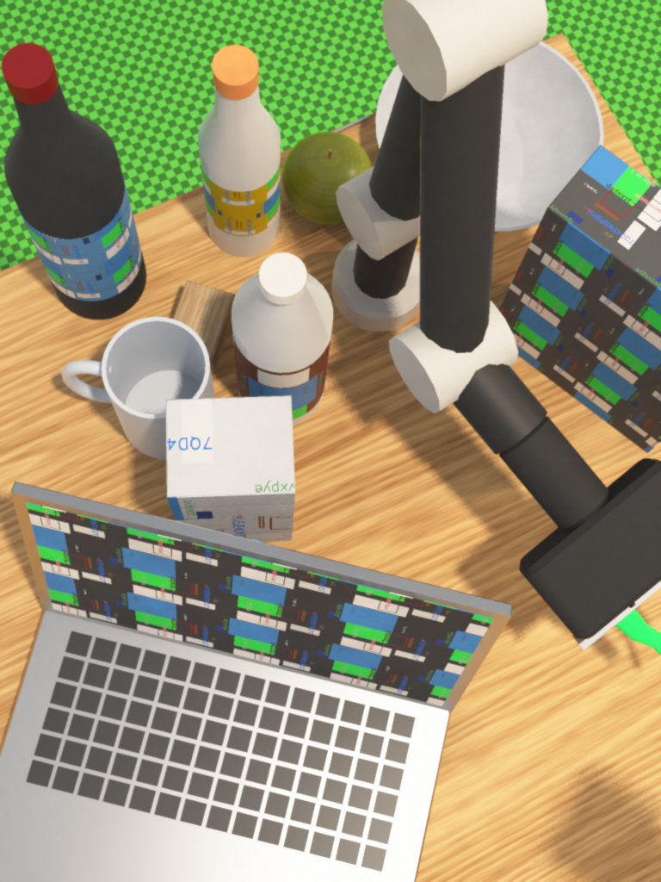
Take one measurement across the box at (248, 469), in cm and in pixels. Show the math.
Actual span ≈ 8.2 cm
Opposite edges: (167, 471), (294, 468)
Span in the image = sqrt((294 - 167)^2 + (471 - 468)^2) = 127 px
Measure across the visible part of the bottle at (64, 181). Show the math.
Actual span ≈ 7.4 cm
Opposite edges: (16, 202), (118, 158)
Span in the image = sqrt((118 - 16)^2 + (202 - 158)^2) = 111 px
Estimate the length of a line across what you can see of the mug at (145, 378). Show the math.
Actual span ≈ 7.9 cm
Opposite edges: (116, 411), (190, 329)
Span in the image = sqrt((190 - 116)^2 + (411 - 329)^2) = 110 px
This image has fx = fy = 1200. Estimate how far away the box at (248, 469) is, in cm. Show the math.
Depth = focal length * actual span / span in the image = 1200 * 8.2 / 127 = 77.5 cm
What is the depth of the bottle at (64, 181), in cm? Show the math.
Depth = focal length * actual span / span in the image = 1200 * 7.4 / 111 = 80.0 cm
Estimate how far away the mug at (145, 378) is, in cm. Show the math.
Depth = focal length * actual span / span in the image = 1200 * 7.9 / 110 = 86.2 cm
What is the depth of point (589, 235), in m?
0.766
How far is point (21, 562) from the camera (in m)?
0.916
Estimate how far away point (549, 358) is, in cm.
94.5
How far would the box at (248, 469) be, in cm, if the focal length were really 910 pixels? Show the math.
Depth = focal length * actual span / span in the image = 910 * 8.2 / 127 = 58.8 cm
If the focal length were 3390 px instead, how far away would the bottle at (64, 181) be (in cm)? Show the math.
Depth = focal length * actual span / span in the image = 3390 * 7.4 / 111 = 226.0 cm
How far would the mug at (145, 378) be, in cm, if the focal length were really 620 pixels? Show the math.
Depth = focal length * actual span / span in the image = 620 * 7.9 / 110 = 44.5 cm
